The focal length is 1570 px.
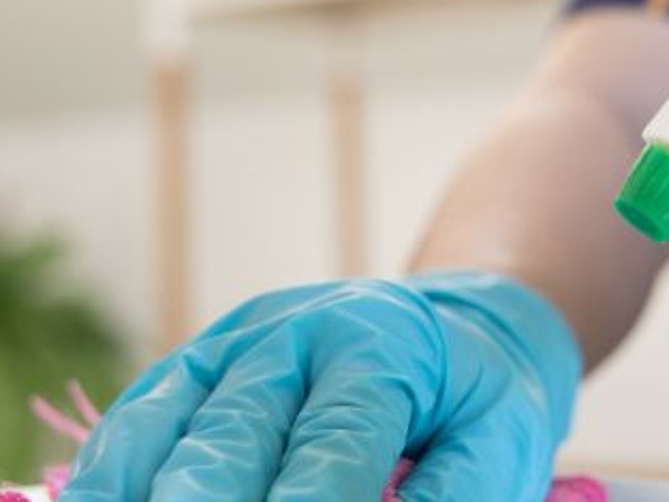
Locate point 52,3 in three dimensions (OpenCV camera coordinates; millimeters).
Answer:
(-524, -463, 2987)

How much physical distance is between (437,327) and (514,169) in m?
0.32

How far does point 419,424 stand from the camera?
464mm

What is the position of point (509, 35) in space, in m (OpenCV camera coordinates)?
(0.29, -0.35, 2.56)

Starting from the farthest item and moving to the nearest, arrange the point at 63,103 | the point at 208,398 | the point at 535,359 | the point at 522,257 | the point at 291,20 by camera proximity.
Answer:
the point at 63,103, the point at 291,20, the point at 522,257, the point at 535,359, the point at 208,398

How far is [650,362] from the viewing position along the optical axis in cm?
239

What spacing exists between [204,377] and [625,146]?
1.27ft

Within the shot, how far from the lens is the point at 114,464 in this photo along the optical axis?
1.35 ft

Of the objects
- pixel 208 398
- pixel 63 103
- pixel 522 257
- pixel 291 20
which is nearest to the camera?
pixel 208 398

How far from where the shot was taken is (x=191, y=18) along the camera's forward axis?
8.08ft

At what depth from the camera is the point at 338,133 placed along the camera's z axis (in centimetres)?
275

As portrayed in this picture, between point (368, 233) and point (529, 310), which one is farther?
point (368, 233)

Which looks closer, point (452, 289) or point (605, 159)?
point (452, 289)

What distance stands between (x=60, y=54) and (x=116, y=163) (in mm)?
244

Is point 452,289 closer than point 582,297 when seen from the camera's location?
Yes

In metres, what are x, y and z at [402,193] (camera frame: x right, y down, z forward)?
(0.12, -0.10, 2.67)

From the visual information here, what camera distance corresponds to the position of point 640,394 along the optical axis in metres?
2.41

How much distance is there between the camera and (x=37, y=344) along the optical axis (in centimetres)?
295

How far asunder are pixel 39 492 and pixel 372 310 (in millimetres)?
158

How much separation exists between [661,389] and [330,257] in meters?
0.69

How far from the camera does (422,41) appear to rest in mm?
2637

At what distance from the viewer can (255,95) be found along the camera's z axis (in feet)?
9.46

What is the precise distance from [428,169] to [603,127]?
6.02 ft
